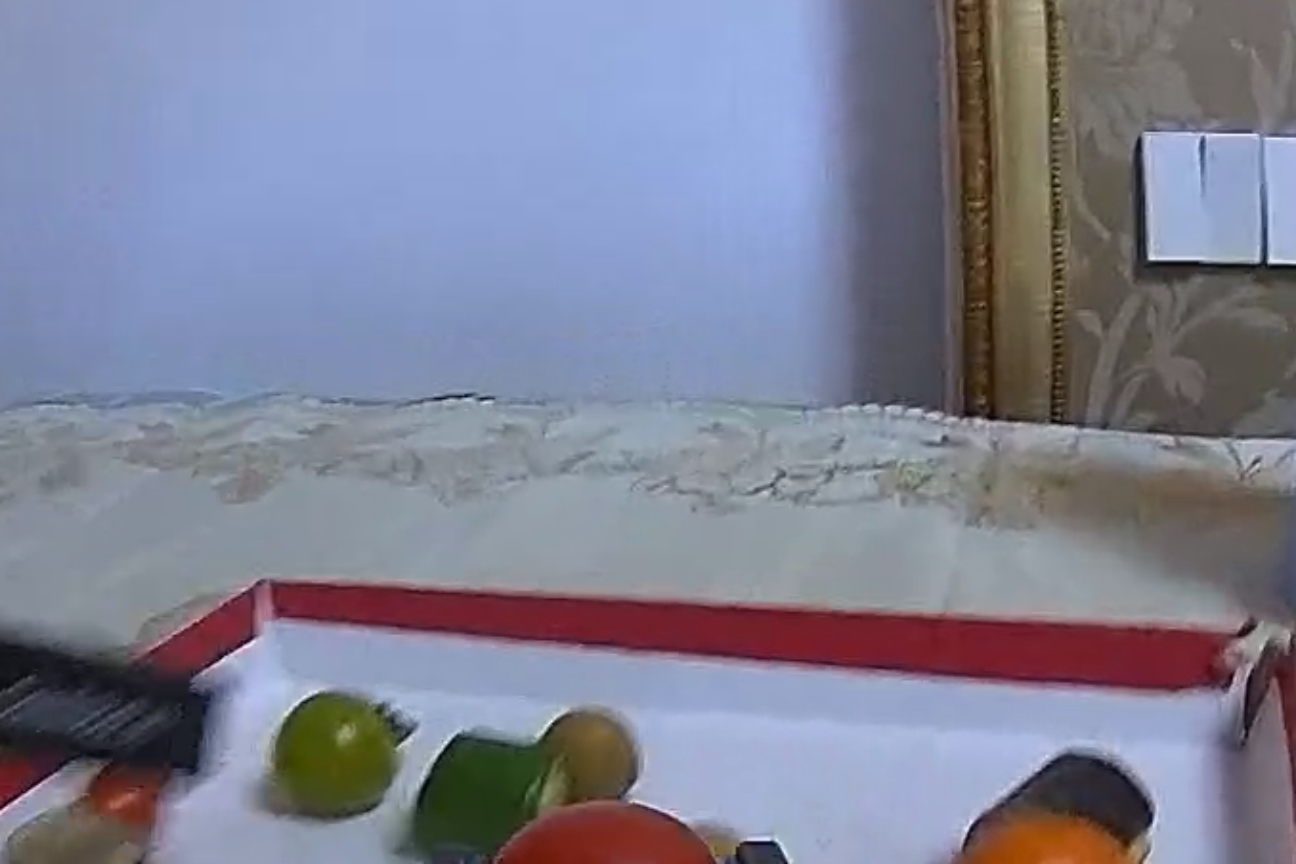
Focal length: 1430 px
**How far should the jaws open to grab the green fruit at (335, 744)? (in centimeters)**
approximately 3.5 centimeters

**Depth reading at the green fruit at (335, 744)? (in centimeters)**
approximately 36.8 centimeters

